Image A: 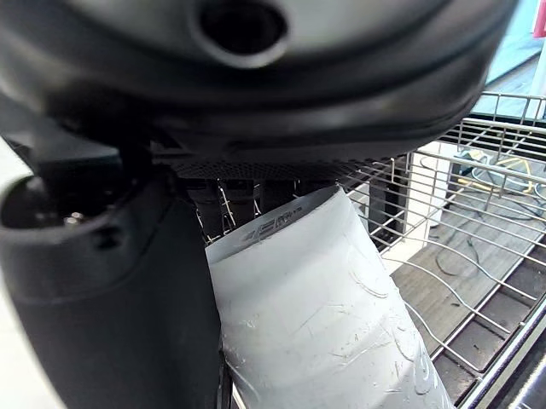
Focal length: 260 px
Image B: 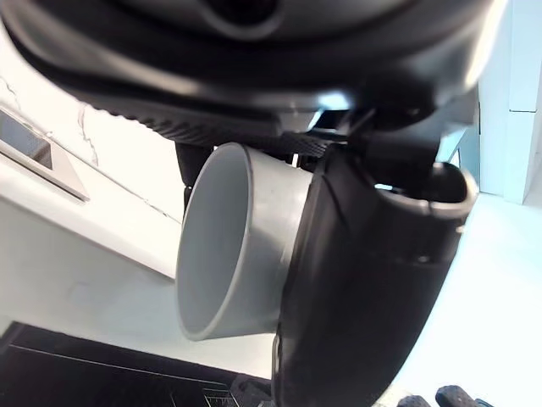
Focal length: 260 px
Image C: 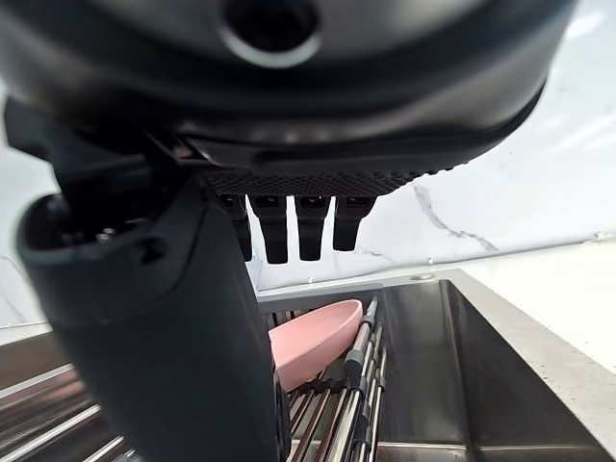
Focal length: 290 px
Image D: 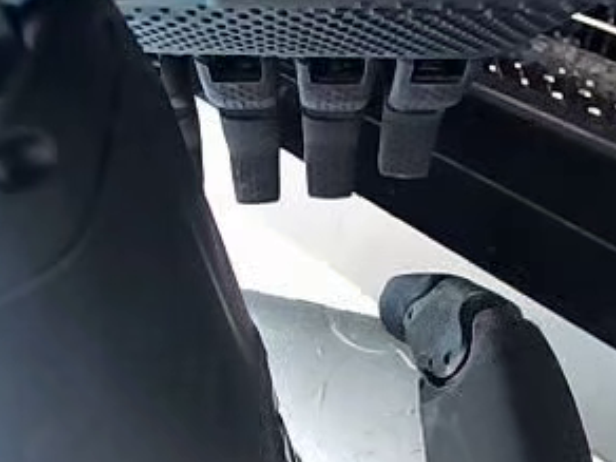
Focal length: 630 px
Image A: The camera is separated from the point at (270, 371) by 0.073m.
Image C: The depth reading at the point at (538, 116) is 0.382m.
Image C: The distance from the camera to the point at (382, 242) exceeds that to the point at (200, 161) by 0.428m.
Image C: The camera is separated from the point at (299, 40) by 0.046m.
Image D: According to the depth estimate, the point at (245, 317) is 0.067m from the camera.
